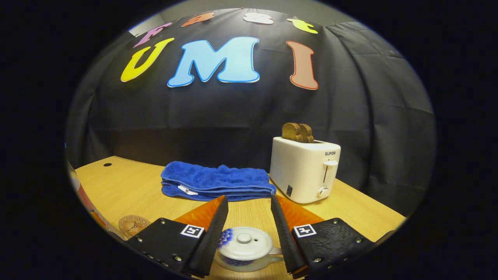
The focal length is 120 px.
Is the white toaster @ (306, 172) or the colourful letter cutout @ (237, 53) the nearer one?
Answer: The white toaster is nearer the lens.
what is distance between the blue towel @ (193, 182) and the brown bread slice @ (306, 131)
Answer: Straight line: 34.3 centimeters.
